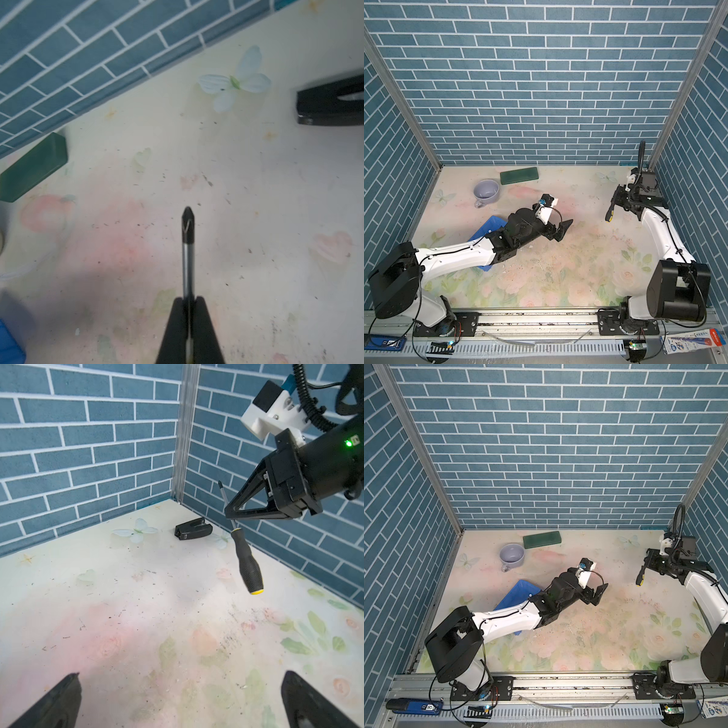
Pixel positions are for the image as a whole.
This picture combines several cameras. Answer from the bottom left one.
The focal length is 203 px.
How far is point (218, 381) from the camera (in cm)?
51.4
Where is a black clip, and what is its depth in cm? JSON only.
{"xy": [193, 528], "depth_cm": 53.5}
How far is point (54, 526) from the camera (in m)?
0.49
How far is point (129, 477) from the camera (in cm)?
57.6
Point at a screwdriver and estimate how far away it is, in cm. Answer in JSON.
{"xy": [245, 559], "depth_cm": 25.9}
